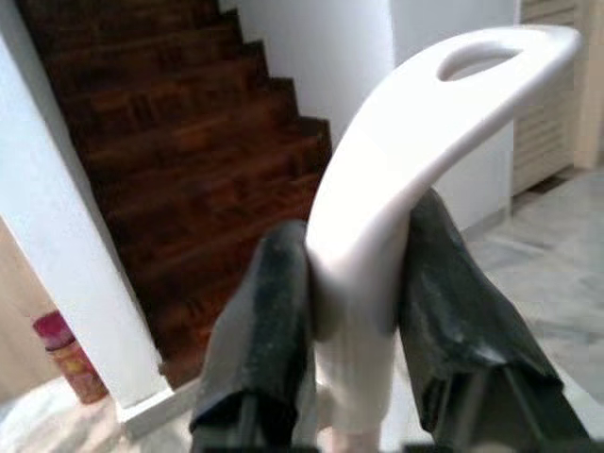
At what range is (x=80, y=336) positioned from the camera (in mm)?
895

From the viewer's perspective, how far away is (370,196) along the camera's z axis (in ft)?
0.207

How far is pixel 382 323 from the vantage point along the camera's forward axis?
79 millimetres

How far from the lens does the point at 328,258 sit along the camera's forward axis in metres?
0.070

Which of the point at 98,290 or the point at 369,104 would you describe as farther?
the point at 98,290

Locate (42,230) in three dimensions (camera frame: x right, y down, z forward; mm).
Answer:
(-555, 22, 816)

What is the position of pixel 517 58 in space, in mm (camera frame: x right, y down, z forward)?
(34, -26, 61)

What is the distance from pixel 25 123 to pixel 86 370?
76.1 centimetres

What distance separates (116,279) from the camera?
895 millimetres

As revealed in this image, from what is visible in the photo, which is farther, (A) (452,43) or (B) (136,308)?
(B) (136,308)

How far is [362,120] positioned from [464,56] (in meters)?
0.022

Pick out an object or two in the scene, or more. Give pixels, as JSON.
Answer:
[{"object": "white plastic looped grip", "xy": [416, 142]}]

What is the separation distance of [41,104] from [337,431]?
3.296 ft

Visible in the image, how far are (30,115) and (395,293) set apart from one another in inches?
36.10

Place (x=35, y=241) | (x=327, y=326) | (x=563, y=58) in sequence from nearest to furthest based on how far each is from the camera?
(x=563, y=58) → (x=327, y=326) → (x=35, y=241)

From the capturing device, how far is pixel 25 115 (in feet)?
2.497

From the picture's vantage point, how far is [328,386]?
0.094m

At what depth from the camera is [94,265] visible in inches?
34.15
